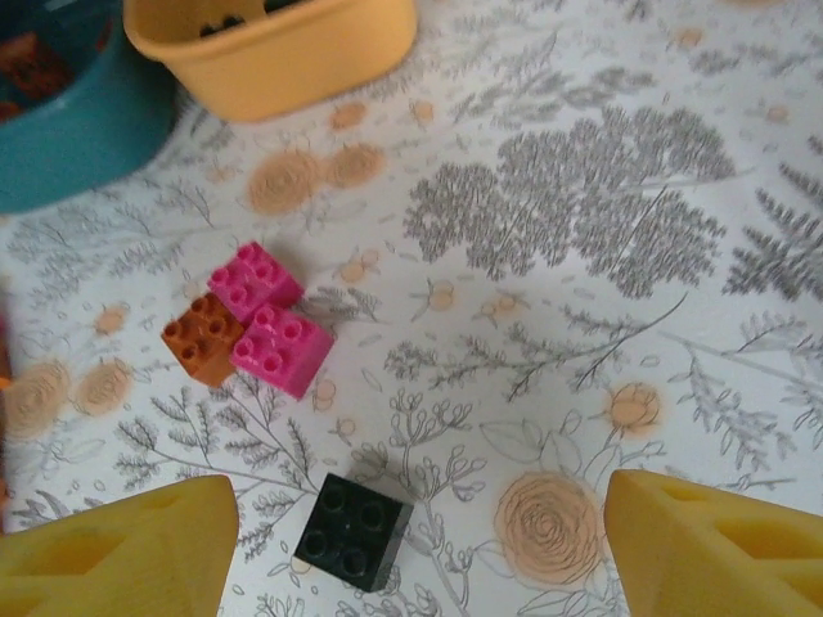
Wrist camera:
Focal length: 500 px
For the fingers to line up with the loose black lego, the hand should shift one inch to the left.
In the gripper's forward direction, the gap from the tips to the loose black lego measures two inches.
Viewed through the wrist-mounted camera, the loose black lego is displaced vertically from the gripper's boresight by three inches down.
